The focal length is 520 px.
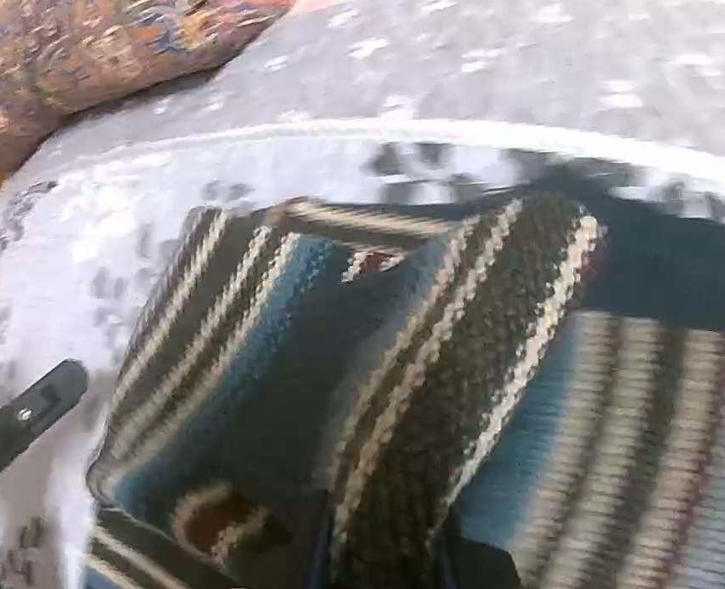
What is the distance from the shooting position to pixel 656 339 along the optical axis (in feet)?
0.536

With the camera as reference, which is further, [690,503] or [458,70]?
[458,70]

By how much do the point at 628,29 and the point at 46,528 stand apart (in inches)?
19.94

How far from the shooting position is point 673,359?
15.8 cm

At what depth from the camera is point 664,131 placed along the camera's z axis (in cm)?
21.9

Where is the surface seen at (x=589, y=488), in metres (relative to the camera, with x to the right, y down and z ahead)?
(0.078, 0.064, 0.156)

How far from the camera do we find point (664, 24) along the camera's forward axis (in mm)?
245

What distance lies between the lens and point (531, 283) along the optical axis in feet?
0.436

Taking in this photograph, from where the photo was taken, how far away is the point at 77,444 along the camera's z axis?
0.311 m

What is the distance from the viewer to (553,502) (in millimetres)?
160

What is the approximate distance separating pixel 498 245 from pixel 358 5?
323 mm

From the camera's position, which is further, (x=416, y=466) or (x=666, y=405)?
(x=666, y=405)

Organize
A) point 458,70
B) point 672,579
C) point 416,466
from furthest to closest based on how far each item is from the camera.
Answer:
point 458,70
point 672,579
point 416,466

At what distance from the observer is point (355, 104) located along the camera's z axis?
314mm

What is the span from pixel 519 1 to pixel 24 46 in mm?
446

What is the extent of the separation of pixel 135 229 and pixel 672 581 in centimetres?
40.0

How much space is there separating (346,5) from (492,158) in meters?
0.231

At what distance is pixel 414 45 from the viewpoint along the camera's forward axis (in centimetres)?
31.9

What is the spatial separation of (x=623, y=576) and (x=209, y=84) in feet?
1.490

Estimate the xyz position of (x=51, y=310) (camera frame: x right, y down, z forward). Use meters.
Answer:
(-0.274, 0.004, 0.401)

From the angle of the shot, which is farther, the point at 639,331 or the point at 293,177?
the point at 293,177

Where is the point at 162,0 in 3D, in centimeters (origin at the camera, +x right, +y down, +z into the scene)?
(-15.1, -23.1, 33.1)

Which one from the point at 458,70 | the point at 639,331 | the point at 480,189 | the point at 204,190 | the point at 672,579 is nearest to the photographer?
the point at 672,579
